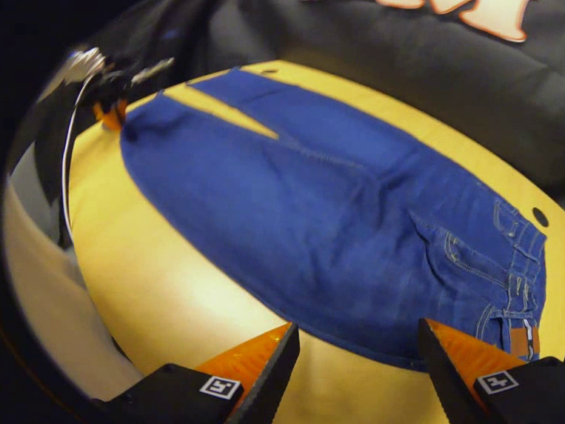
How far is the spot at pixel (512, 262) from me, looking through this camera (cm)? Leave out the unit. 18.7
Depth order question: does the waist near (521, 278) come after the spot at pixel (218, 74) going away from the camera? Nope
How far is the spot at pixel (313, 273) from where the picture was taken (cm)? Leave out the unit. 21.3
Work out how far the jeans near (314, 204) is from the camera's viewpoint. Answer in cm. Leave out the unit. 26.1
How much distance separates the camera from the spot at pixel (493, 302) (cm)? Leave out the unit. 16.2
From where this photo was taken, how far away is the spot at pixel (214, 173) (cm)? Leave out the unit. 29.9
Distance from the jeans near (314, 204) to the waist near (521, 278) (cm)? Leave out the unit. 28.9
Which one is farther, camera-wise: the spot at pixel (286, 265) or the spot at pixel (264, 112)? spot at pixel (264, 112)
